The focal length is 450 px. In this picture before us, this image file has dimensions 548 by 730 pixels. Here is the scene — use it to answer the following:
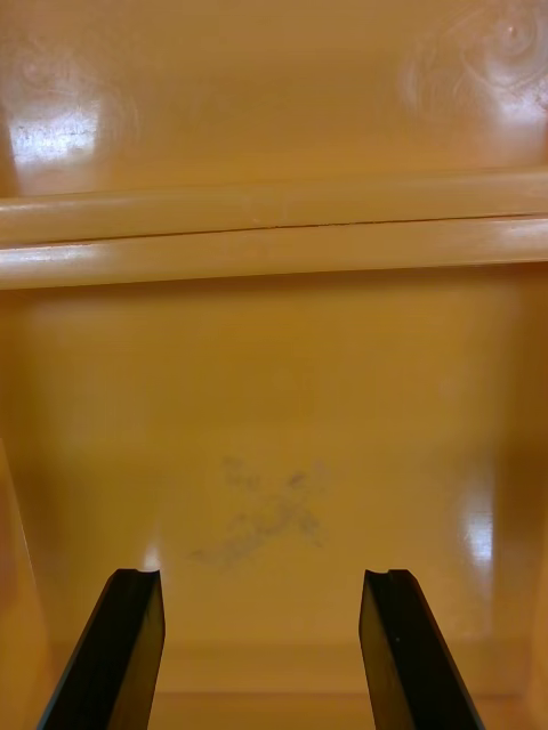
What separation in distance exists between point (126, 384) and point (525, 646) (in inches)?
11.12

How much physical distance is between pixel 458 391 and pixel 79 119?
22.4 centimetres

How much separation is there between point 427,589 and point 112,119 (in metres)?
0.30

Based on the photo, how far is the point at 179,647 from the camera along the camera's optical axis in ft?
0.92

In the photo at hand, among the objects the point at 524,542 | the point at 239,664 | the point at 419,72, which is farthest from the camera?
the point at 239,664

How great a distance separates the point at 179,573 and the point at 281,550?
63 millimetres

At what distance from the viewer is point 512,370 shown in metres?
0.23

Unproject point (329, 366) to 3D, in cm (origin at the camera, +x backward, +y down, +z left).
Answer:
(-22.9, 0.1, -3.3)

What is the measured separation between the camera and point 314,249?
0.15 m

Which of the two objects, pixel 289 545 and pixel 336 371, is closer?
pixel 336 371

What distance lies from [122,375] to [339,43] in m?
0.18

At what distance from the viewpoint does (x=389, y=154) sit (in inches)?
7.92

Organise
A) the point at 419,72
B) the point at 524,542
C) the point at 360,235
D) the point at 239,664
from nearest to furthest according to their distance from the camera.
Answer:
the point at 360,235, the point at 419,72, the point at 524,542, the point at 239,664

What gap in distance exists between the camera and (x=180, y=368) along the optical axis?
233 mm

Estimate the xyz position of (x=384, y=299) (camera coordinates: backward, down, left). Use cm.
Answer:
(-21.9, -3.2, -5.8)

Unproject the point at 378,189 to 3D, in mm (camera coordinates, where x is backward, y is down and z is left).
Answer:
(-147, -57, -37)

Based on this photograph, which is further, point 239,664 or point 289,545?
point 239,664

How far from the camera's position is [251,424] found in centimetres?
23.9

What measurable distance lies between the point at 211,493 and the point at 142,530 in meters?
0.05

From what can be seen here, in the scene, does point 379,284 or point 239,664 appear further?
point 239,664

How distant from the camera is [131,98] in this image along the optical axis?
0.20m

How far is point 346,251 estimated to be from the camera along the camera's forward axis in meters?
0.15

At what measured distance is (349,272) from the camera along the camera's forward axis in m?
0.16
